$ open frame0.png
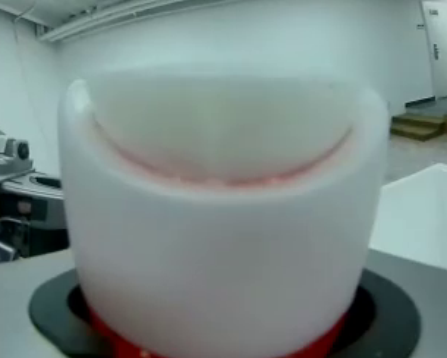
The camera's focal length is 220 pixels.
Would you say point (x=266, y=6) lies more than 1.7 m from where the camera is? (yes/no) yes
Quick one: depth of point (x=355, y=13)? Around 2.65 m.
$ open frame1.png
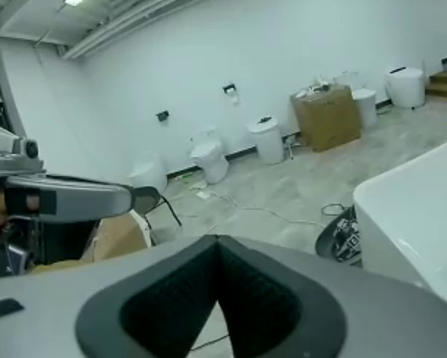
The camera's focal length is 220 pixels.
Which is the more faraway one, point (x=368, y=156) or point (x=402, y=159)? Point (x=368, y=156), it's more distant.
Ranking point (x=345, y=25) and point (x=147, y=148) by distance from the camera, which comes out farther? point (x=147, y=148)
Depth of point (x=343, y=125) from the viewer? I'd say 2.33 m.
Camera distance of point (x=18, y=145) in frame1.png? Approximately 0.17 m.
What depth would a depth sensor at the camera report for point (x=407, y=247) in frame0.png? Looks like 0.60 m.
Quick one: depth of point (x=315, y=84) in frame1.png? Looks like 2.70 m.
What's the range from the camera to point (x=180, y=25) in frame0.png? 2.65 m from the camera.
